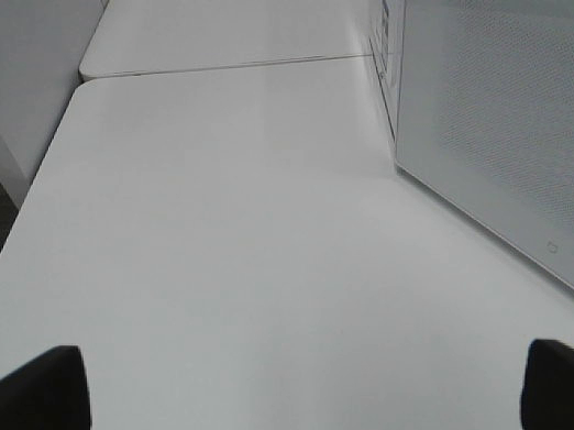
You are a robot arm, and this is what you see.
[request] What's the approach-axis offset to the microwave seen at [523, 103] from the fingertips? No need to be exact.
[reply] 10 inches
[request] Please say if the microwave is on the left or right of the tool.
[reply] right
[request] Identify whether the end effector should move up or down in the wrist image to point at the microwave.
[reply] up
